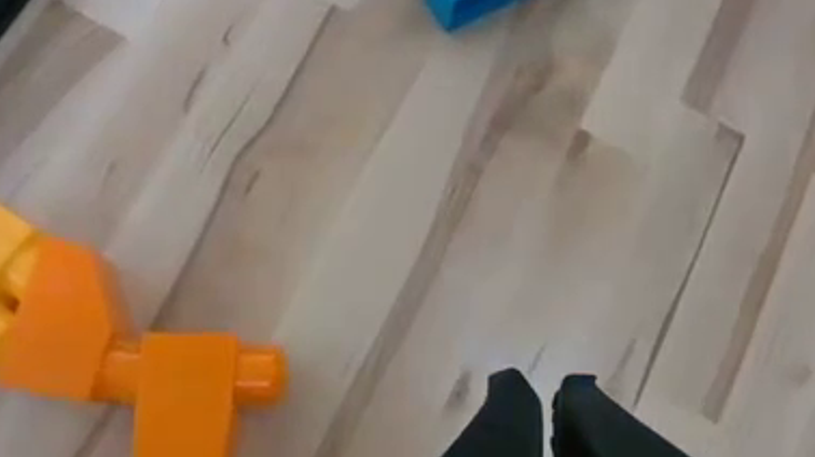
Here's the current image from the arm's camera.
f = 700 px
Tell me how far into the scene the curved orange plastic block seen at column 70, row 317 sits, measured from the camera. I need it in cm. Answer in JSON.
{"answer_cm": 28.9}

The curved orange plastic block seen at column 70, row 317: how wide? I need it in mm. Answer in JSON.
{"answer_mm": 41}

